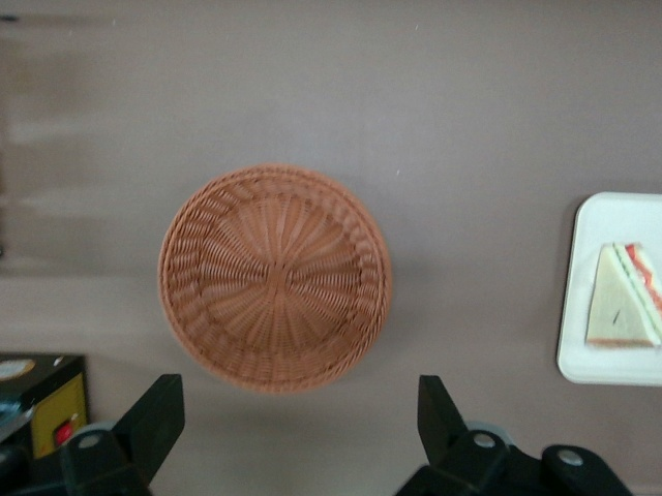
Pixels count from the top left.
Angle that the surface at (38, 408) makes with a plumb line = 0 degrees
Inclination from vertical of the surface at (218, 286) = 89 degrees
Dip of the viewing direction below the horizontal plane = 82 degrees
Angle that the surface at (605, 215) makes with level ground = 1 degree
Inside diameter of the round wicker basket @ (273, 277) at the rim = 27.4cm
